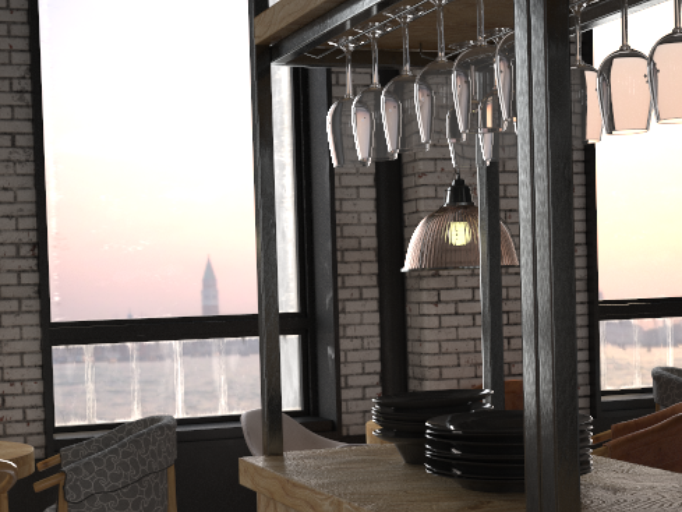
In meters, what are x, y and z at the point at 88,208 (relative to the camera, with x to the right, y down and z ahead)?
(-1.35, -0.25, 6.58)

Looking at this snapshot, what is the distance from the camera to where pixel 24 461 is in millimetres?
4699

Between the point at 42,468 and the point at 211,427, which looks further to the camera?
the point at 211,427

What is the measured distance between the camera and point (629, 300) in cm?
778

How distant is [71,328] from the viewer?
6436 millimetres

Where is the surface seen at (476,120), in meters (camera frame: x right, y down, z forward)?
(0.22, -0.22, 2.11)

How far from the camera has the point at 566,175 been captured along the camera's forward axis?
1693 millimetres

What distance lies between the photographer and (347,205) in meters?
6.82

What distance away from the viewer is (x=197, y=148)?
6.82m

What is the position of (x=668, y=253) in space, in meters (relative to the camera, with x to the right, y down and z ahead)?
(2.06, -0.01, 7.95)

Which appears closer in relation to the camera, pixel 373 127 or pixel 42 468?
pixel 373 127

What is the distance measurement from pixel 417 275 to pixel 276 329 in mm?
3903

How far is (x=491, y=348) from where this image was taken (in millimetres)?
3025

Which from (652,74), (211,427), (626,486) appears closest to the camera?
(652,74)

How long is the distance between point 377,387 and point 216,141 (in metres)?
1.62

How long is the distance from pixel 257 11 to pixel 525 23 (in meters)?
1.20

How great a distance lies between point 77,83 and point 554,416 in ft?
17.4

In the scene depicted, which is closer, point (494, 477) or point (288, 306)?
point (494, 477)

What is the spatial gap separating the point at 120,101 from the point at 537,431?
5.27 meters

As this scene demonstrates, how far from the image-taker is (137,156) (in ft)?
21.9

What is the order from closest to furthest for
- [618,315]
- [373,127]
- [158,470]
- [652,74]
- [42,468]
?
1. [652,74]
2. [373,127]
3. [158,470]
4. [42,468]
5. [618,315]

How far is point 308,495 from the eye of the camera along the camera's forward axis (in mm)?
2356

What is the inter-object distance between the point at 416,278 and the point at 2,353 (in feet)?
7.27
